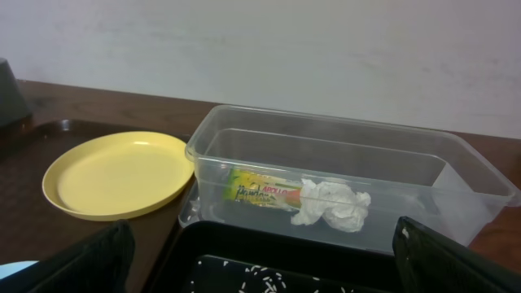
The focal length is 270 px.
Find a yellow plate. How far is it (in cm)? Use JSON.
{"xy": [122, 174], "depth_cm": 36.5}
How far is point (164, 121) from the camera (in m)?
0.524
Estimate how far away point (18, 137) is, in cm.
40.9
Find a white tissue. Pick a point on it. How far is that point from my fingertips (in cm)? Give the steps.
Where the fingertips would meet: pixel (257, 242), depth: about 9.5 cm
White tissue: pixel (330, 200), depth: about 25.9 cm
Forward = object depth - fingertip depth = 25.9 - 9.5 = 16.4 cm
Right of the fingertips: about 7.1 cm
Down from the fingertips: about 1.9 cm
Distance = sqrt(forward^2 + right^2 + down^2) = sqrt(16.4^2 + 7.1^2 + 1.9^2) = 18.0 cm
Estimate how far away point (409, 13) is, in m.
0.496
